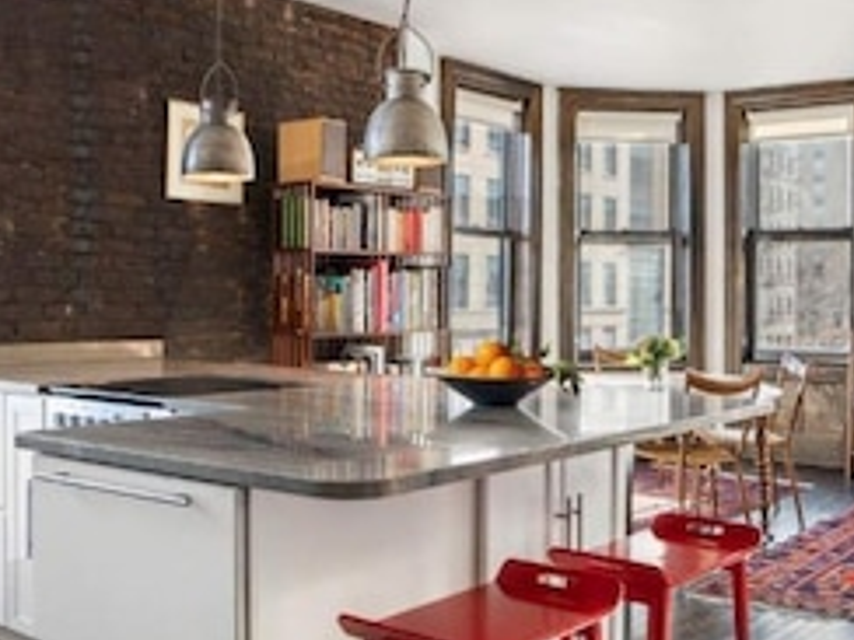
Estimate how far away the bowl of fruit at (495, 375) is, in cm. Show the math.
Edge pixels: (438, 374), (552, 374)
Actual size ~ 27.7 cm
Size in the image = 552 - 438 = 114 px
Focal length ~ 1100 px
Distance = focal length * actual size / size in the image = 1100 * 27.7 / 114 = 267.3 cm
